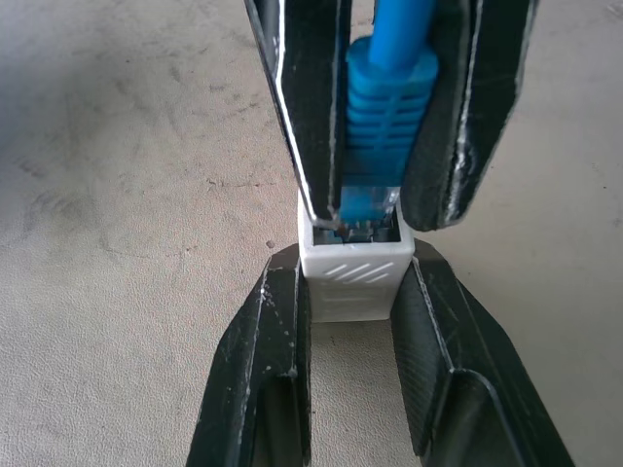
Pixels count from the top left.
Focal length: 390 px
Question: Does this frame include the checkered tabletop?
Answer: nope

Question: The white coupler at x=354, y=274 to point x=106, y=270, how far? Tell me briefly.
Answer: Measured point to point, the white coupler at x=354, y=274 and point x=106, y=270 are 7.0 centimeters apart.

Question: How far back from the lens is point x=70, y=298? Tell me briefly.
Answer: Point x=70, y=298 has a depth from the camera of 10.2 centimeters.

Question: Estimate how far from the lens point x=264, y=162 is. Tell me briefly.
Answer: Seen from the camera, point x=264, y=162 lies at a depth of 12.0 centimeters.

